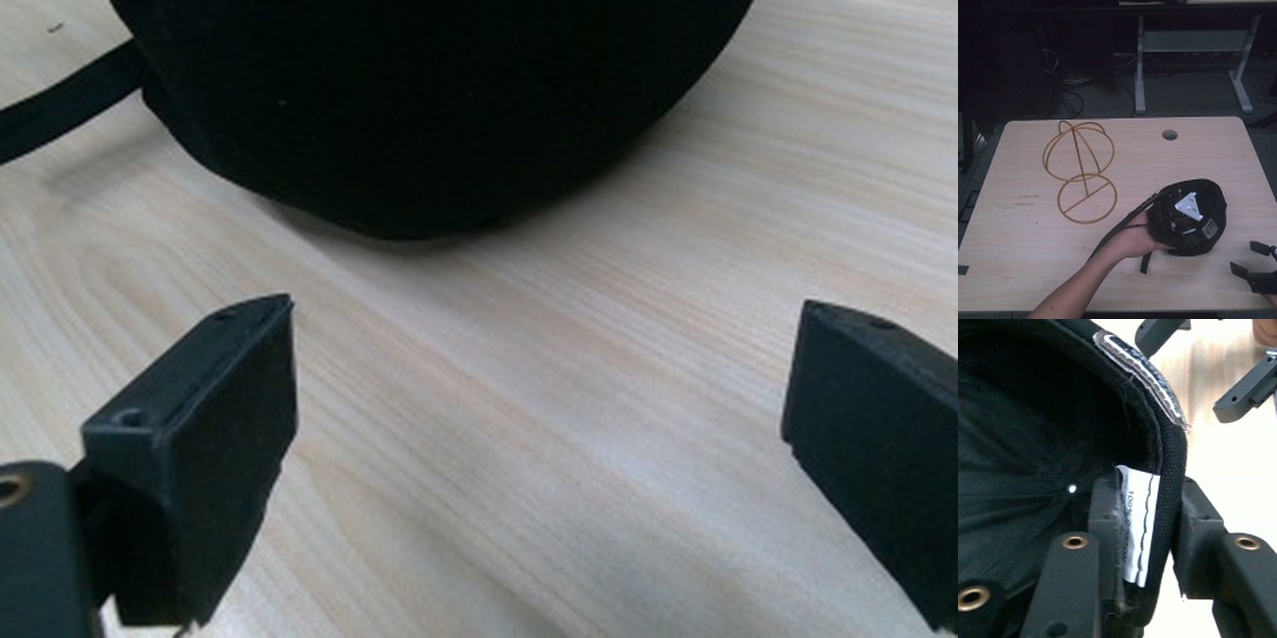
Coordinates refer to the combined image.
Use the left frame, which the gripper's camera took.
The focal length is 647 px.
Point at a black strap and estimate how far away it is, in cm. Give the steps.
Position in the image: (48, 111)
Edges: (51, 87), (73, 129)
Apparent size = √((73 − 51)² + (129 − 87)²) = 47 px
Real size ≈ 1.6 cm
Depth = focal length × real size / apparent size = 647 × 1.6 / 47 = 22.0 cm
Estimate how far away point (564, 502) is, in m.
0.131
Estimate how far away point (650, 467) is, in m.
0.134
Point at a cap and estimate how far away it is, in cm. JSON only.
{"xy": [443, 60], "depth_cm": 13.3}
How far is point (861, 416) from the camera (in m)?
0.081
